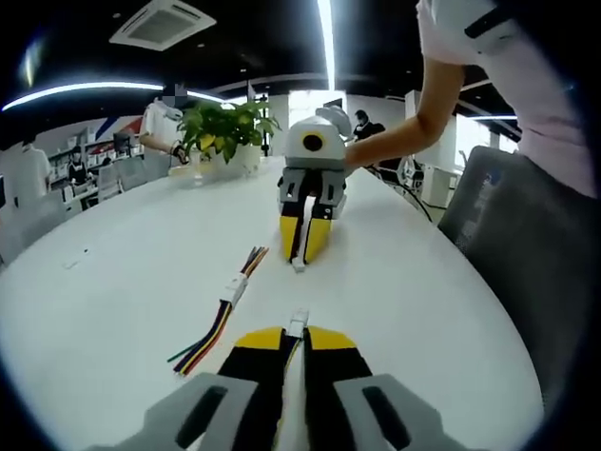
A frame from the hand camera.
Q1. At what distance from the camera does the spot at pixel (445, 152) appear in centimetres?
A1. 346.0

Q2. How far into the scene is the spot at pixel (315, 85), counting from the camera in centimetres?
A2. 451.4

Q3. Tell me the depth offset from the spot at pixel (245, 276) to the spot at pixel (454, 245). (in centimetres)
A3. 6.0

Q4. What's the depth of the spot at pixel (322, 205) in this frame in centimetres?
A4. 22.2

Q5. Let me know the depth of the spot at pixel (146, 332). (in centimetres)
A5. 10.3

